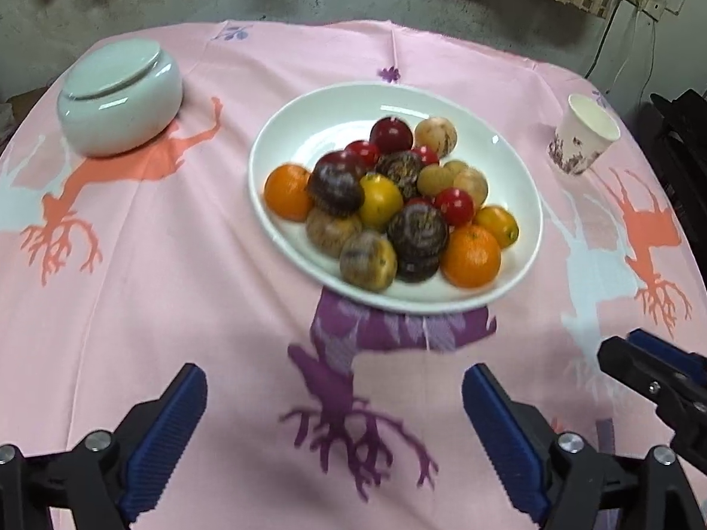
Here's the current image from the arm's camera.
Operator: Which side of the dark brown fruit at column 334, row 188, left or right from the camera's view, is farther from the paper cup for a hand to reach in?
Robot: Left.
Operator: If arms enter from the left and right edges of the photo and the nearer arm always does the grasp, should the left arm take the paper cup?
Robot: No.
